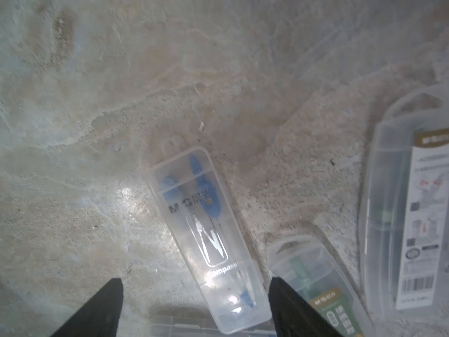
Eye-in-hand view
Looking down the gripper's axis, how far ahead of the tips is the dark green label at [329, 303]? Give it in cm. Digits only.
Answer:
1.6
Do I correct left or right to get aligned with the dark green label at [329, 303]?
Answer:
right
